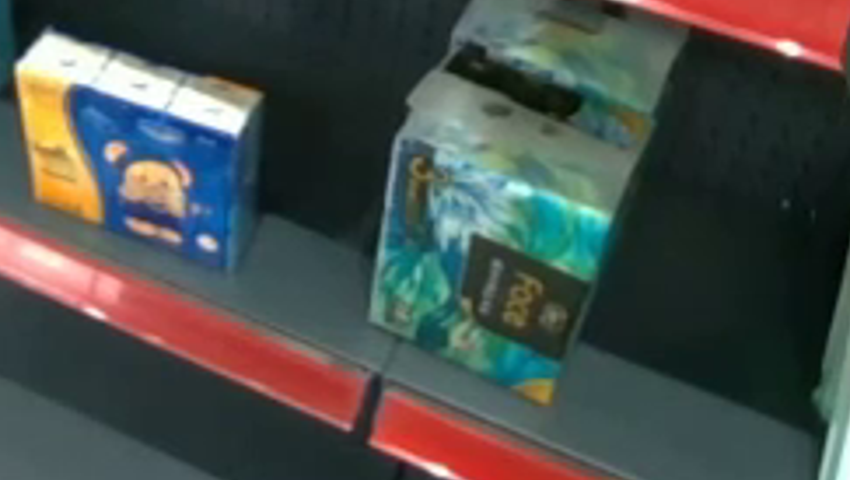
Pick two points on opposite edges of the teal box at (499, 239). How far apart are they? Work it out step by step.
Physical size ~ 12.9 cm
Opposite edges: (391, 197), (596, 278)
Size in pixels = sqrt((596 - 391)**2 + (278 - 197)**2) = 220 px
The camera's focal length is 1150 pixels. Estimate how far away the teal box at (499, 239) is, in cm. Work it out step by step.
Distance = focal length * physical size / size in pixels = 1150 * 12.9 / 220 = 67.4 cm
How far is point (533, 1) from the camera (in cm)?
76.2
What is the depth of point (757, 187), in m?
0.913
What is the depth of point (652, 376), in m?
0.790
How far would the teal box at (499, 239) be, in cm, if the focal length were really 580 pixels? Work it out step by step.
Distance = focal length * physical size / size in pixels = 580 * 12.9 / 220 = 34.0 cm
